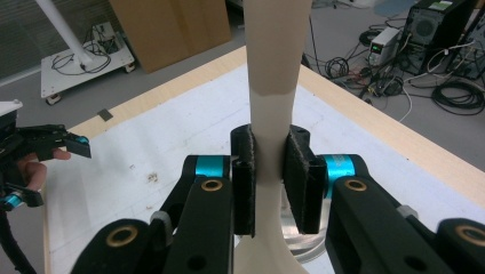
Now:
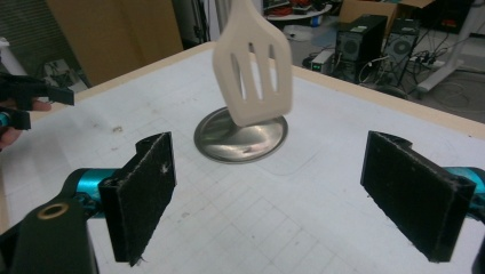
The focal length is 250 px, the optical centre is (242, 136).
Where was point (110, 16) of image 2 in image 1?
out of view
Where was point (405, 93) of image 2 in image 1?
[483, 88]
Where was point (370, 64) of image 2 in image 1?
[445, 52]
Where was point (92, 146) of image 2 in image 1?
[127, 198]
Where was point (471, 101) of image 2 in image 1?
out of view
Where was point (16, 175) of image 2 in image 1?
[59, 224]
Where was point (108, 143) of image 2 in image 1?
[143, 197]
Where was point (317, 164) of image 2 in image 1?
out of view
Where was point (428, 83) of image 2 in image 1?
out of view
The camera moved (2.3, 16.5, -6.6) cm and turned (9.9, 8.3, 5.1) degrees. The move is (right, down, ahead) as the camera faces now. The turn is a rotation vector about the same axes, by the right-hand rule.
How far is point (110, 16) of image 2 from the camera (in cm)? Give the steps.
Same point in image 1: out of view, so can't triangulate
Estimated depth ≈ 163.2 cm
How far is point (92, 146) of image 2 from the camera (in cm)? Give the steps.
Same point in image 1: (127, 198)
Lens distortion: small
With the camera's turn undone = (127, 198) rotated by (-9.9, -8.3, -5.1) degrees = (79, 268)
Disparity in y = 268 − 146 = 122 px
Pixels from centre = 268 − 136 = 132 px
Depth = (focal length × move down − pixels from centre × move ahead) ÷ disparity = (250 × 16.5 − 132 × (-6.6)) ÷ 122 = (4125 − (-871.2)) ÷ 122 = 4996.2 ÷ 122 = 41.0 cm
